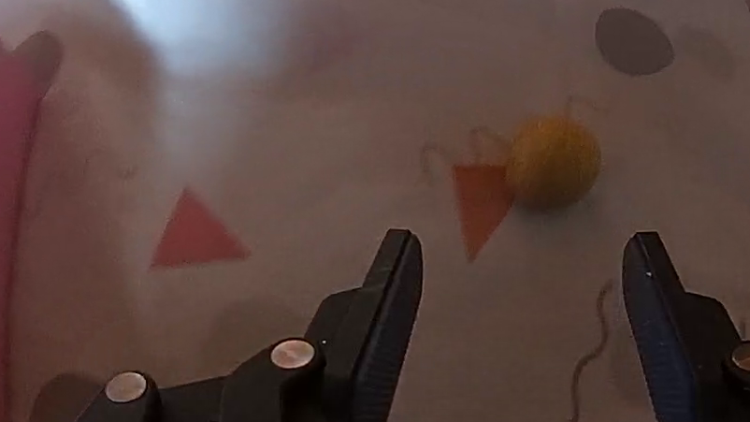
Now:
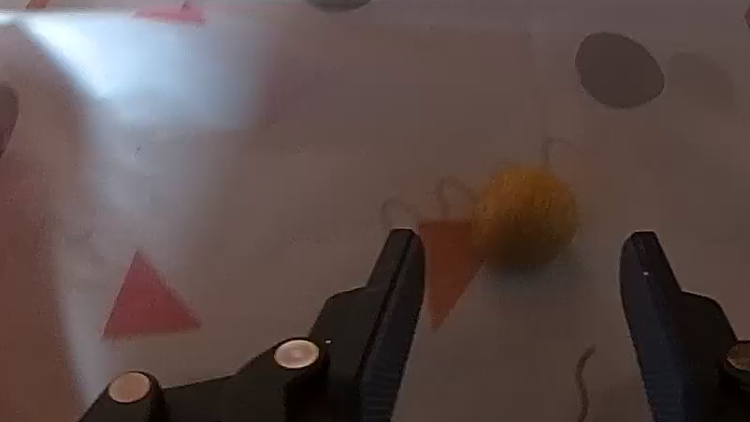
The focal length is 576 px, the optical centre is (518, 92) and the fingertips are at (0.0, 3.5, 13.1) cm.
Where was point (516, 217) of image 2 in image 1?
[548, 159]
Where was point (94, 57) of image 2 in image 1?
[142, 8]
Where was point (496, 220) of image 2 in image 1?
[529, 162]
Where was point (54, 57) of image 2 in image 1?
[99, 7]
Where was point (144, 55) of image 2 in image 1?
[191, 8]
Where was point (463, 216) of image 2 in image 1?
[495, 161]
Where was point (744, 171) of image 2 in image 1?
[745, 137]
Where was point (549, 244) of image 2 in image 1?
[576, 186]
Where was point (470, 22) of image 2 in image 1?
out of view
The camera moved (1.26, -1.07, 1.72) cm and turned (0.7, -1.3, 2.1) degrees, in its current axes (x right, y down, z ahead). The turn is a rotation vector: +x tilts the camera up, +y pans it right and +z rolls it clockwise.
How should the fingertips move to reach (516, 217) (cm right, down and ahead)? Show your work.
In image 1: (548, 159)
Lens distortion: small
With the camera's turn undone = (548, 159) rotated by (-0.7, 1.3, -2.1) degrees = (564, 165)
Parallax in y = 165 - 217 = -52 px
Pixels from centre = 165 - 92 = 73 px
Depth = (focal length * move down - pixels from centre * move ahead) / parallax = (576 * (-1.07) - 73 * 1.72) / (-52) = (-616.32 - 125.56) / (-52) = -741.88 / (-52) = 14.3 cm
Right of the camera = (x - centre x) * depth / focal length = (516 - 518) * 14.3 / 576 = 0.0 cm
Down from the camera = (y - centre y) * depth / focal length = (217 - 92) * 14.3 / 576 = 3.1 cm
From the fingertips = (right, down, depth) - fingertips = (0.0, 3.1, 14.3) - (0.0, 3.5, 13.1) = (0.0, -0.4, 1.2) cm
Between the fingers? maybe
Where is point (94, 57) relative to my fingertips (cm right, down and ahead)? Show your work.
In image 1: (142, 8)
Lens distortion: too large to triangulate
Depth ≈ 14.9 cm
Right of the camera ≈ -13.7 cm
Down from the camera ≈ -1.1 cm
From the fingertips = (right, down, depth) - fingertips = (-13.7, -1.1, 14.9) - (0.0, 3.5, 13.1) = (-13.7, -4.6, 1.8) cm
Between the fingers? no
